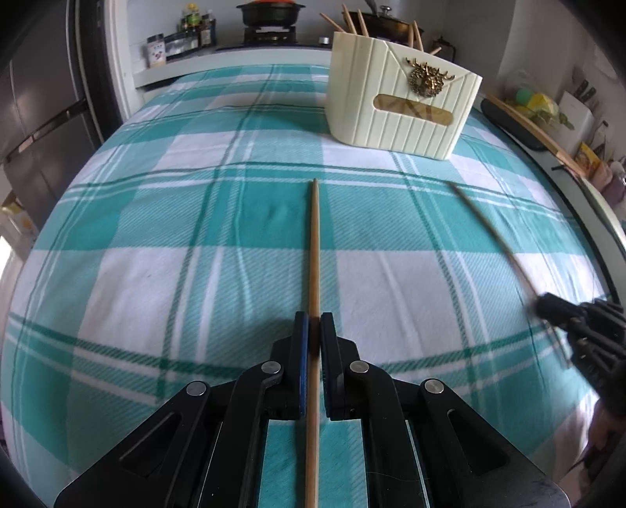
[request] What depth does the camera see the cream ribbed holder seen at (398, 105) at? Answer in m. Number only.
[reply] 0.199
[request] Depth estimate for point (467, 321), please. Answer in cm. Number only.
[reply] 13.2
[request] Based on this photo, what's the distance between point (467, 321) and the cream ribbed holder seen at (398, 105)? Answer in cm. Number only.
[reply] 21.0
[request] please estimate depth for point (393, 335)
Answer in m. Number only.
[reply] 0.127
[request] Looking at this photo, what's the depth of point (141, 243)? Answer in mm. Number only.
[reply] 148
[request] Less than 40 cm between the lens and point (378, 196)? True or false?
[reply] True.
